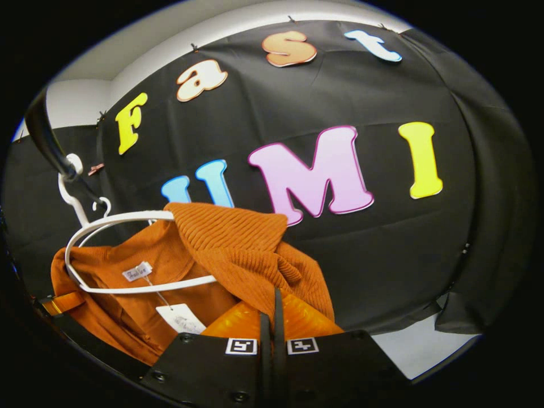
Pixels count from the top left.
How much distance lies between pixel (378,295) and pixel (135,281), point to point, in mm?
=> 909 mm
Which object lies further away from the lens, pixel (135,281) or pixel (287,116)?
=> pixel (287,116)
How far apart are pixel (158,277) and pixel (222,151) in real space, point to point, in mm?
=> 536 mm
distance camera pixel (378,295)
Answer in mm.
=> 639 mm
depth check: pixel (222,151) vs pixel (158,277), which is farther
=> pixel (222,151)
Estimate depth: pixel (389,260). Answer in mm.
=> 578 mm
